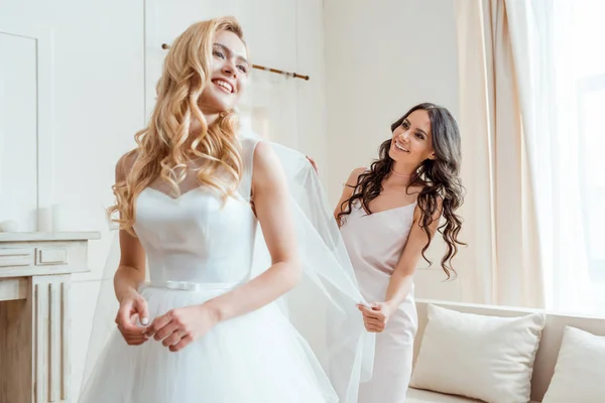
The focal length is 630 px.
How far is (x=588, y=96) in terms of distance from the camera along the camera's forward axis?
128 inches

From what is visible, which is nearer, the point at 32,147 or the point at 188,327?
the point at 188,327

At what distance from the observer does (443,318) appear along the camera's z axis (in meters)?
2.96

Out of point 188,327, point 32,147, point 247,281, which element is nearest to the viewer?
point 188,327

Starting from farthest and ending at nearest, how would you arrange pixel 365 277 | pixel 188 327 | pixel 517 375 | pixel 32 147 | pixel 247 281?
pixel 32 147
pixel 517 375
pixel 365 277
pixel 247 281
pixel 188 327

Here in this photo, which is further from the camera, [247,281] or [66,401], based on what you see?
[66,401]

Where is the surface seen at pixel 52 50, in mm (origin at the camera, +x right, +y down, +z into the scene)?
(-1325, -800, 3344)

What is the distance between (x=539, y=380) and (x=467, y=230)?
1072 mm

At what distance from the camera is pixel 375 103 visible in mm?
4414

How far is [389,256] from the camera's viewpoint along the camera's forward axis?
2199mm

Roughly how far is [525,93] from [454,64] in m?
0.70

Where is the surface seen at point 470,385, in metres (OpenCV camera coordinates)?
(0.72, 0.79, 2.71)

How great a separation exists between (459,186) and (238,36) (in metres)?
1.10

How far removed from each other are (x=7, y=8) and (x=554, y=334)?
120 inches

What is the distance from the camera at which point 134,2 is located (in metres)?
3.74

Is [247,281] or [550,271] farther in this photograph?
[550,271]

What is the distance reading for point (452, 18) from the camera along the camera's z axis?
3918 millimetres

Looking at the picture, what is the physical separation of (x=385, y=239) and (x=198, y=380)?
43.2 inches

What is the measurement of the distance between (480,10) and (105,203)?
93.0 inches

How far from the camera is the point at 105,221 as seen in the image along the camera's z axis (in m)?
3.57

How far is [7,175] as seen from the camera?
3148mm

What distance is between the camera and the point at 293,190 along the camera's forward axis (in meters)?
1.61

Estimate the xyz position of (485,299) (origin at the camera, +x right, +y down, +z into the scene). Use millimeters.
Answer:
(987, 530, 3398)
